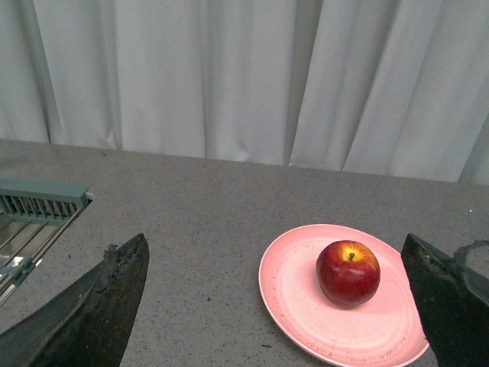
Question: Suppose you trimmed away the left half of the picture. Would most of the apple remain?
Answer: yes

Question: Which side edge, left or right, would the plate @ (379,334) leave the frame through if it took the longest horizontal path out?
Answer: left

